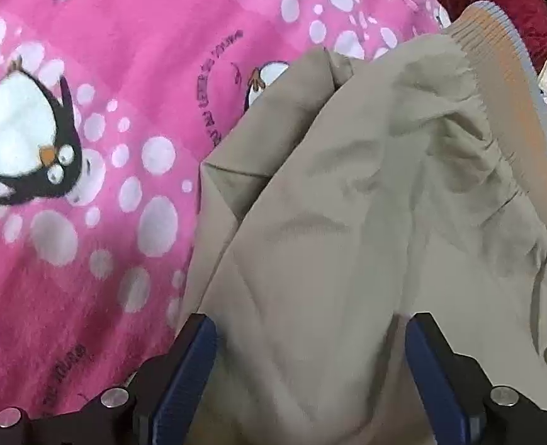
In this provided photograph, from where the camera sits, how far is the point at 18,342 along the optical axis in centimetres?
10.0

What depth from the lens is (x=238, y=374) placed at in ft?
0.348

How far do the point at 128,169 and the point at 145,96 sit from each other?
1.18 inches

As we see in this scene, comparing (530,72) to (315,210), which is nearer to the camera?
(315,210)

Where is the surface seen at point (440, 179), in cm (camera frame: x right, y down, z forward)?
(6.7, -1.7, 14.5)

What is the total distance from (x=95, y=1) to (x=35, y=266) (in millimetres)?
108

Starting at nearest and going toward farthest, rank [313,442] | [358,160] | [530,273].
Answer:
[313,442], [358,160], [530,273]

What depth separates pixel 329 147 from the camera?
4.54 inches

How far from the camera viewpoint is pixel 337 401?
0.100 m

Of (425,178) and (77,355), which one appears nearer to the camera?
(77,355)

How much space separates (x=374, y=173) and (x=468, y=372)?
68mm

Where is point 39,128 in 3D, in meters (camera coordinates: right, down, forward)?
(-0.083, -0.032, 0.116)

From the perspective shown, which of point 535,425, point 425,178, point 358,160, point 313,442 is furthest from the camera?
point 425,178

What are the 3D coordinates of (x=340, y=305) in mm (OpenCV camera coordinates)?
(18, 23, 105)

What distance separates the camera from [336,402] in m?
0.100

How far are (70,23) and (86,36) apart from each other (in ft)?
0.035

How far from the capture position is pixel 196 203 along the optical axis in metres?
0.145

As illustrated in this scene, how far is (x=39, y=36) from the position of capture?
0.120 m

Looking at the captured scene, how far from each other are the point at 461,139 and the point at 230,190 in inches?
3.73

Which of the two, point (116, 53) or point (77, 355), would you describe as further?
point (116, 53)

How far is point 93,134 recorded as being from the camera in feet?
0.415

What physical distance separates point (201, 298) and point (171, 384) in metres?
0.043

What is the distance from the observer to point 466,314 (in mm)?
137
